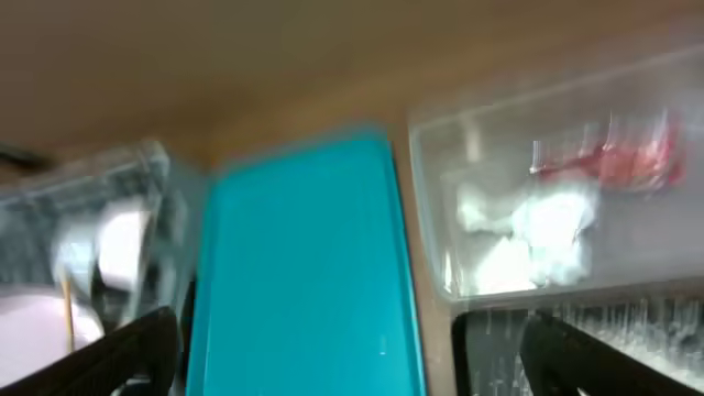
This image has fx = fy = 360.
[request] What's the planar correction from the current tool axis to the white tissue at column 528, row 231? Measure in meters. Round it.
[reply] Right by 0.19 meters, then down by 0.12 meters.
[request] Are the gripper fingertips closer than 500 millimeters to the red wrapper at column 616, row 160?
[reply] Yes.
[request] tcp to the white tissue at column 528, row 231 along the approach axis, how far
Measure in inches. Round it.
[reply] 10 inches.
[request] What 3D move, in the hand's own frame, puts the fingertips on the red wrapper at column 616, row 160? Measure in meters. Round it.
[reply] Right by 0.27 meters, then down by 0.04 meters, then forward by 0.27 meters.
